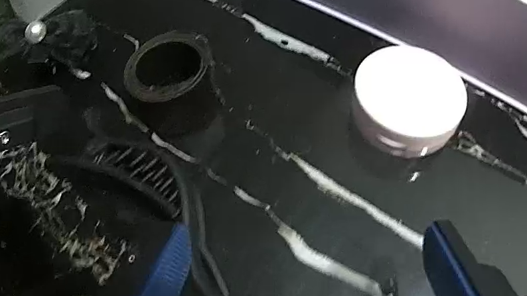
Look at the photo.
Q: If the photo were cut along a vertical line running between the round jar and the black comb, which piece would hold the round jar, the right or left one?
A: right
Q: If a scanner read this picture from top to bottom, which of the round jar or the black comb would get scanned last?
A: the black comb
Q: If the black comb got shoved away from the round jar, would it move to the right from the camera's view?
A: no
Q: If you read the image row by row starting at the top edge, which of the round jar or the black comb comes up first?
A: the round jar
